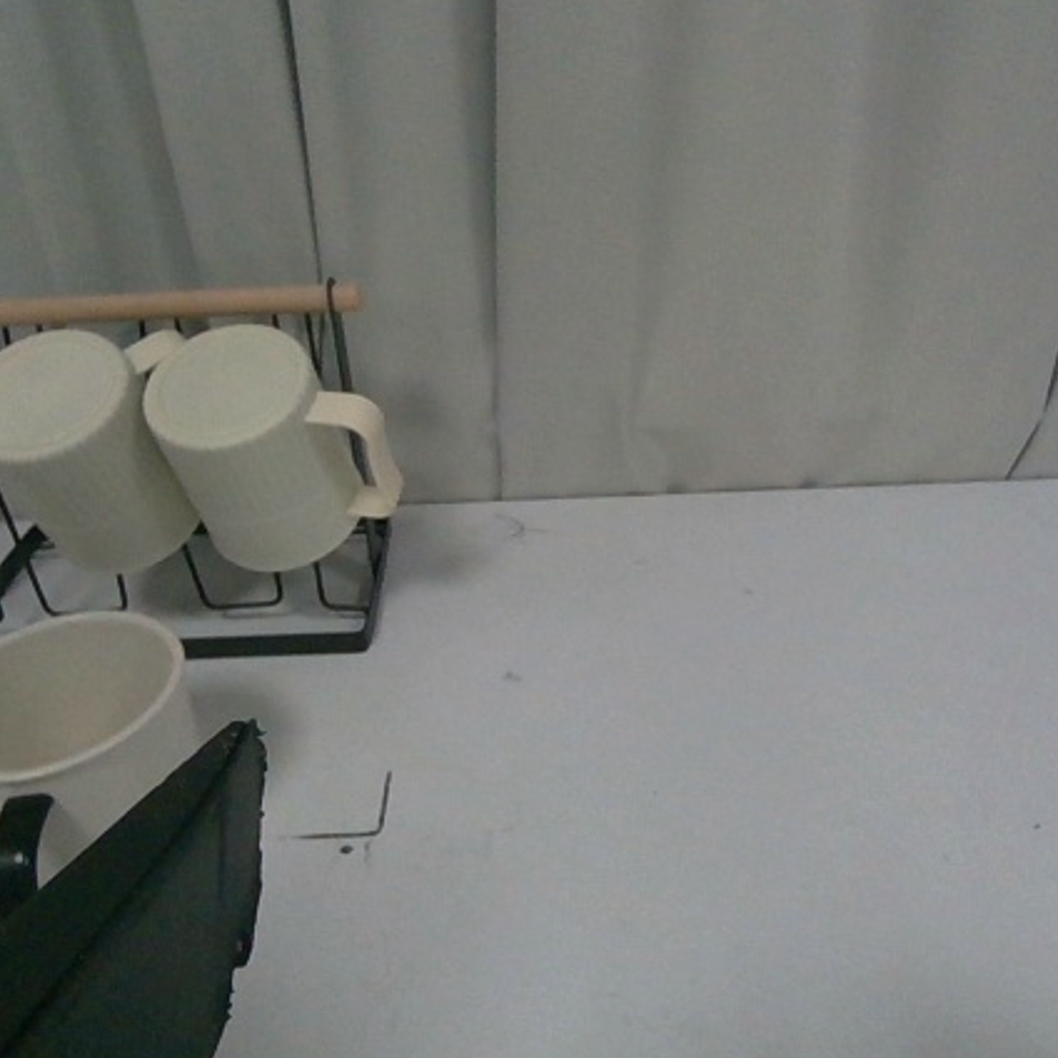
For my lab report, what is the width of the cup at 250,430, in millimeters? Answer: That'd be about 86 millimeters.
